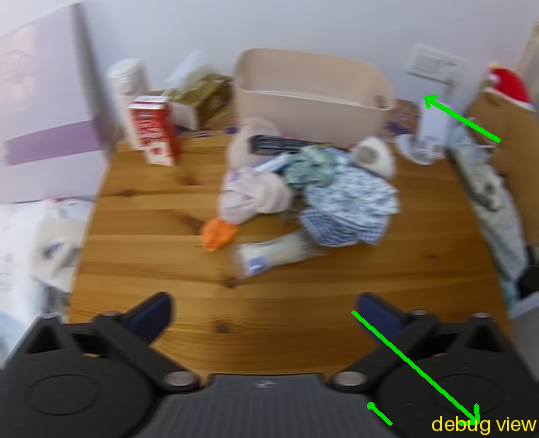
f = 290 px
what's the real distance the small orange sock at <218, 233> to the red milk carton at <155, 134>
About 19.9 cm
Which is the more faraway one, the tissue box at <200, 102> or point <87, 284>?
The tissue box at <200, 102>
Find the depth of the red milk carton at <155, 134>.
About 44.1 cm
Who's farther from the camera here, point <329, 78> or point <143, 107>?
Point <329, 78>
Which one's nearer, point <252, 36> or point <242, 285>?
Point <242, 285>
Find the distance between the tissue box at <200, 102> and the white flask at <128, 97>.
About 14.7 cm
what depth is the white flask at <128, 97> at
About 40.8 cm
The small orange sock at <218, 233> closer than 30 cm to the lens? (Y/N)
N
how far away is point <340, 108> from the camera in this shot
About 43.6 cm
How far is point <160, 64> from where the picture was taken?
About 59.7 cm
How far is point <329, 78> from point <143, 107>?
About 39.0 cm
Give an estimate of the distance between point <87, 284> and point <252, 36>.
About 57.0 cm
